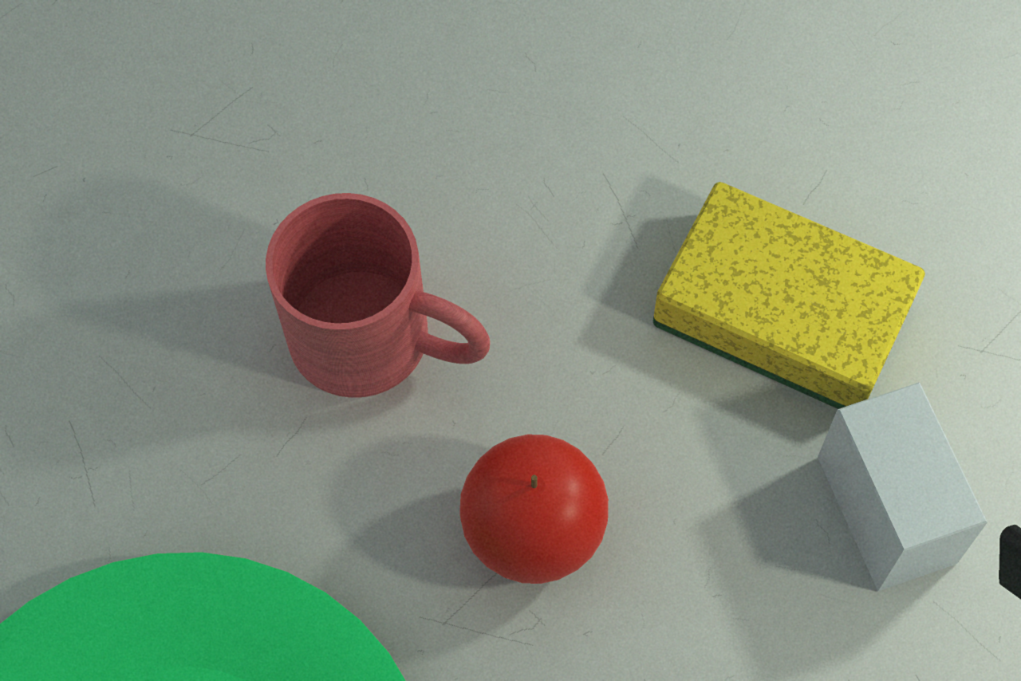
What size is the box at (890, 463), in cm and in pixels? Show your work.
True span ≈ 8.7 cm
Edge pixels: (862, 401), (938, 569)
Span in pixels = √((938 − 862)² + (569 − 401)²) = 184 px
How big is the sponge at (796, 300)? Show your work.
True span ≈ 10.9 cm
Edge pixels: (680, 248), (892, 344)
Span in pixels = √((892 − 680)² + (344 − 248)²) = 233 px
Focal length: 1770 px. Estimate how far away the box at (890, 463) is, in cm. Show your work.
Depth = focal length × true span ÷ span in pixels = 1770 × 8.7 ÷ 184 = 83.7 cm
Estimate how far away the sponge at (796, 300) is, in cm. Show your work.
Depth = focal length × true span ÷ span in pixels = 1770 × 10.9 ÷ 233 = 82.8 cm
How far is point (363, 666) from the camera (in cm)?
78.2
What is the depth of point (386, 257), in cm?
85.3
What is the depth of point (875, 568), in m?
0.80
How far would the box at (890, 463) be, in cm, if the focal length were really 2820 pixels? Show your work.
Depth = focal length × true span ÷ span in pixels = 2820 × 8.7 ÷ 184 = 133.3 cm
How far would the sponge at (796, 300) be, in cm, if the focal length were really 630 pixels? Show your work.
Depth = focal length × true span ÷ span in pixels = 630 × 10.9 ÷ 233 = 29.5 cm
